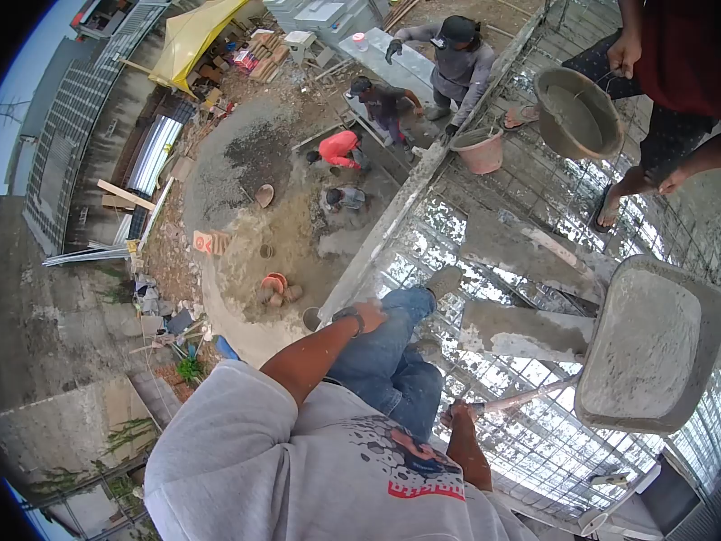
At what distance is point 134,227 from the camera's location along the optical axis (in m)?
6.101

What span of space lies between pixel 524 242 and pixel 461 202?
1.128 feet

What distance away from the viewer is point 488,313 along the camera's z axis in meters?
1.135

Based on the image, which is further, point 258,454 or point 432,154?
point 432,154

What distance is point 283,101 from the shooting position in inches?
196.67

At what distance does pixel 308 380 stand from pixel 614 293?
907mm

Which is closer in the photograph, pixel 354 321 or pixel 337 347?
pixel 337 347

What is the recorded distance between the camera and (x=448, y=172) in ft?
4.014

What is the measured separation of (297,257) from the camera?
15.628 feet

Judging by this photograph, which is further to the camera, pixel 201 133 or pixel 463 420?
pixel 201 133

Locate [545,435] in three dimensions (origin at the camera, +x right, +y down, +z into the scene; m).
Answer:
(1.009, 0.924, 1.080)

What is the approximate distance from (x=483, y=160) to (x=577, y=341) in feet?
3.185

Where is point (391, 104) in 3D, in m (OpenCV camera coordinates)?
(0.280, -1.689, 2.438)

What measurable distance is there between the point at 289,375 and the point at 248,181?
18.853 ft

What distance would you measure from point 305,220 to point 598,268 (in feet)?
14.440

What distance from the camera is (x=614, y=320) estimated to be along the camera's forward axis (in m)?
0.598

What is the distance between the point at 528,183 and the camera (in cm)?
108.4

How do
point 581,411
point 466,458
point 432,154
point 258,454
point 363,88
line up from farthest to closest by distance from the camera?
point 363,88 > point 432,154 > point 581,411 > point 466,458 > point 258,454

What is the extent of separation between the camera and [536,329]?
3.514ft

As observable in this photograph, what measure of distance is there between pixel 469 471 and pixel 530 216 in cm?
112.0

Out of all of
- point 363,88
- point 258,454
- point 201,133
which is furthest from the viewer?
point 201,133

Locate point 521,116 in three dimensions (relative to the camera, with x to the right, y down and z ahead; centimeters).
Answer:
(76.5, -76.2, 102.5)

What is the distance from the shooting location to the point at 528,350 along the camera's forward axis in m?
1.077
